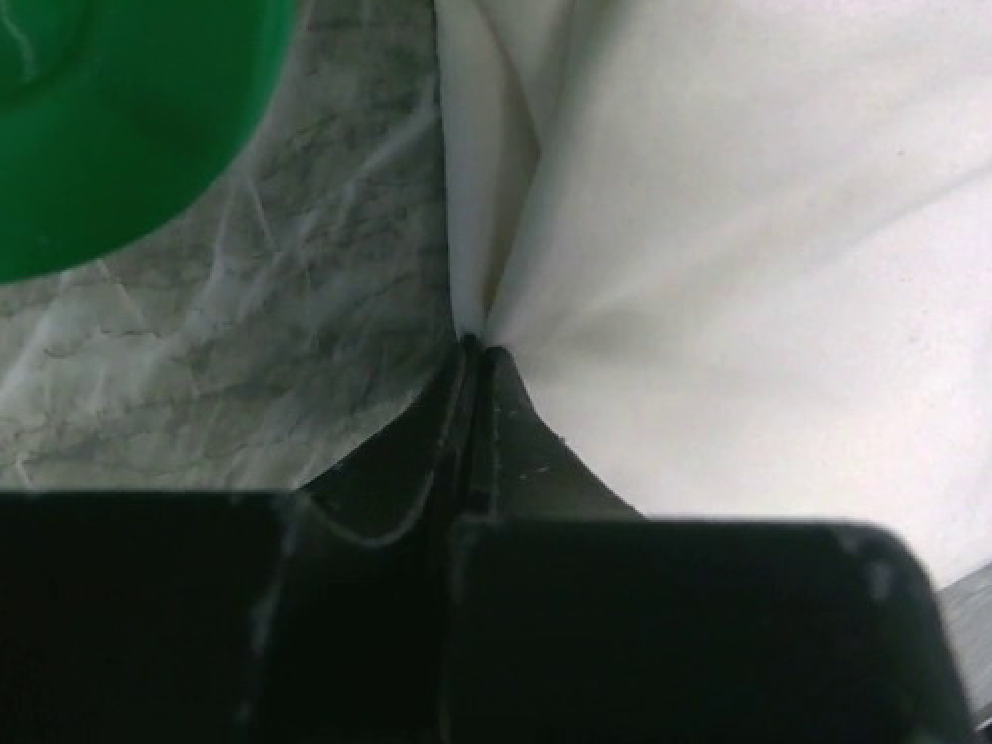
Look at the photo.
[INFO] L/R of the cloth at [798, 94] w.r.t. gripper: Right
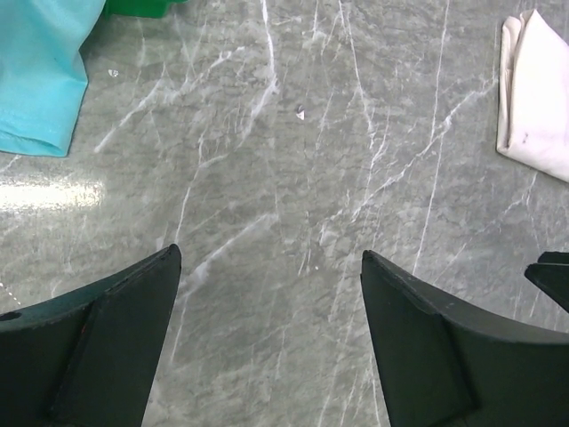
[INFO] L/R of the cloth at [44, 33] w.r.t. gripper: Left
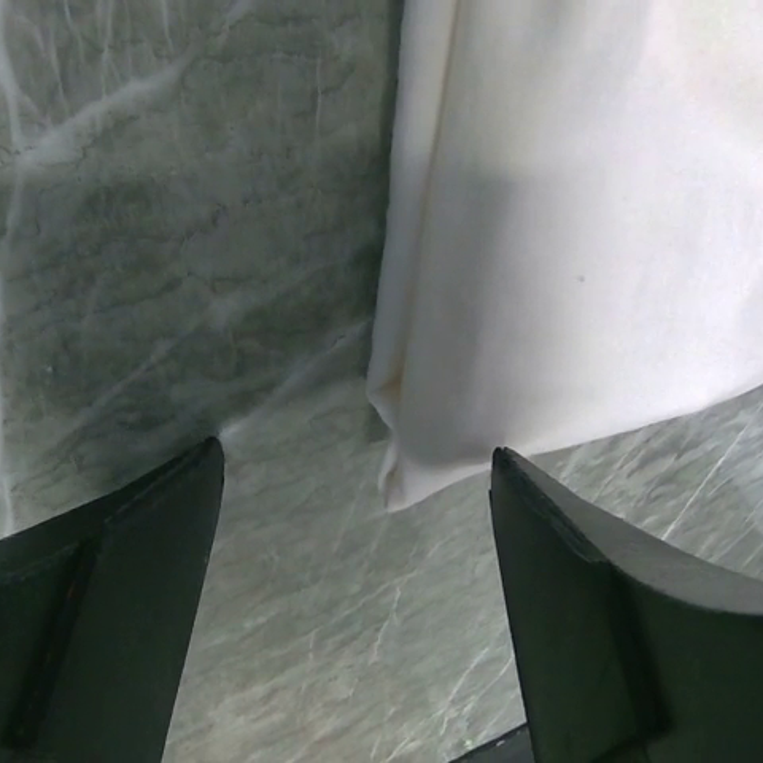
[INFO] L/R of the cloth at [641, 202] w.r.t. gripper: Right
